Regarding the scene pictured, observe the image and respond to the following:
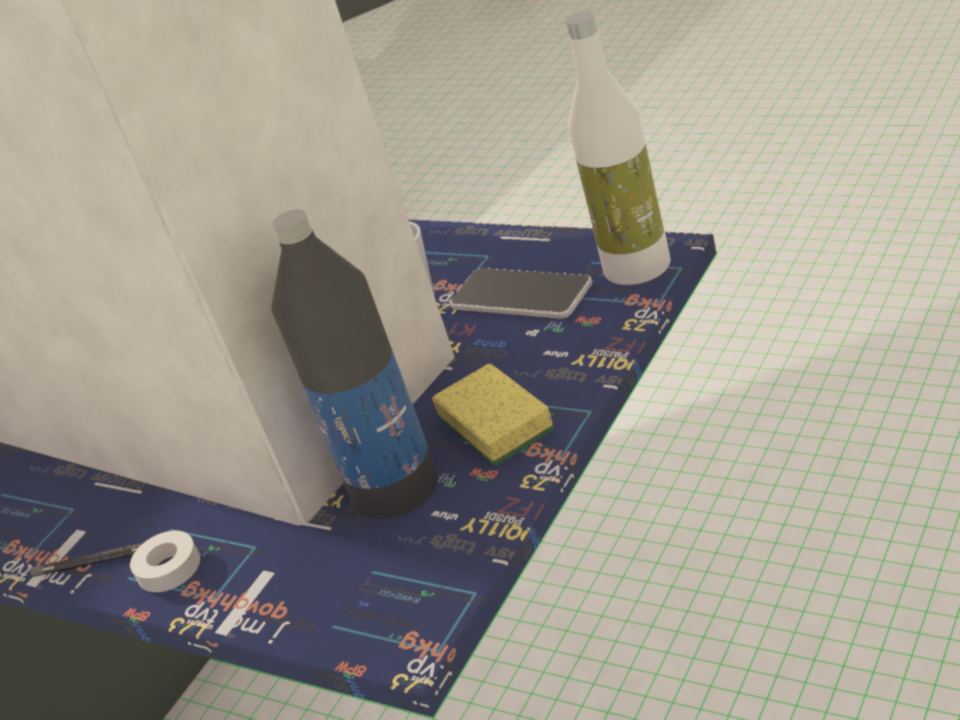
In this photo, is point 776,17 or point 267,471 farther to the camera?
point 776,17

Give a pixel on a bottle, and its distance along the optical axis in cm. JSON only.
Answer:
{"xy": [349, 373], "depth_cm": 121.9}

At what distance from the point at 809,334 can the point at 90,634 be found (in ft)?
4.650

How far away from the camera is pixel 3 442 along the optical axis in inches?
63.07

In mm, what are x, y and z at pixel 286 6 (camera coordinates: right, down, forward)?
(-171, -312, 1221)

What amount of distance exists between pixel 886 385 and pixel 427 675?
1555 millimetres

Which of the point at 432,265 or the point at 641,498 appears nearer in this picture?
the point at 432,265

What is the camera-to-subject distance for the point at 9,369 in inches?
58.01

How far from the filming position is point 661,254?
1521 millimetres

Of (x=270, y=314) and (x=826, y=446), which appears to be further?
(x=826, y=446)

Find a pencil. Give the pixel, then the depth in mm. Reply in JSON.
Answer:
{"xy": [84, 560], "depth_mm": 1373}

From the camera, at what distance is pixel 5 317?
1.404m

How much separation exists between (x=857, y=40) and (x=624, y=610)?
1.985 meters

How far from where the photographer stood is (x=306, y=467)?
1.330 meters

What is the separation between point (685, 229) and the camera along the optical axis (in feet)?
10.061

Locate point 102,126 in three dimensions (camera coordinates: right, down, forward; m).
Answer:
(-0.302, -0.186, 1.106)

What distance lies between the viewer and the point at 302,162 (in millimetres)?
1266

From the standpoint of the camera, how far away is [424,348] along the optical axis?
1.458 m

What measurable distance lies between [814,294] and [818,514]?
62.7 cm
